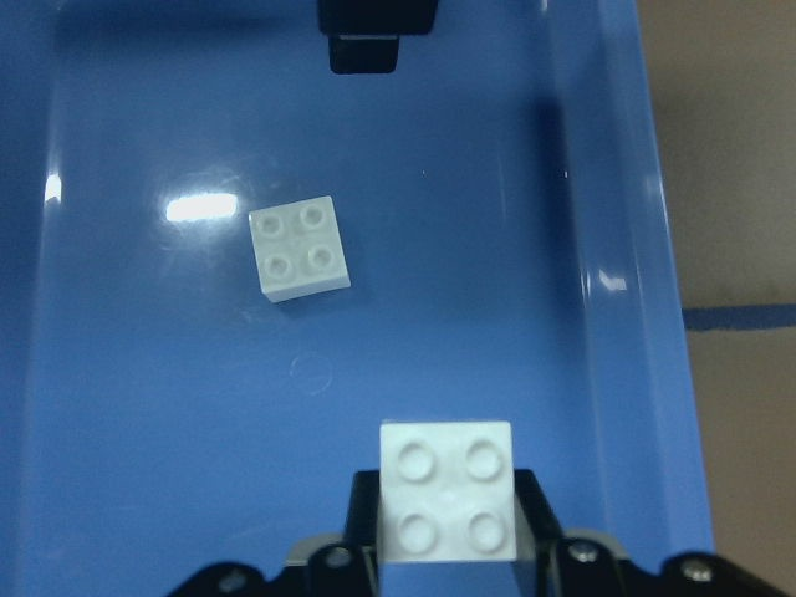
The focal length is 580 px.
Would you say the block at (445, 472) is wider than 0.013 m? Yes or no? Yes
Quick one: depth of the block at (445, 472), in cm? Roughly 14 cm
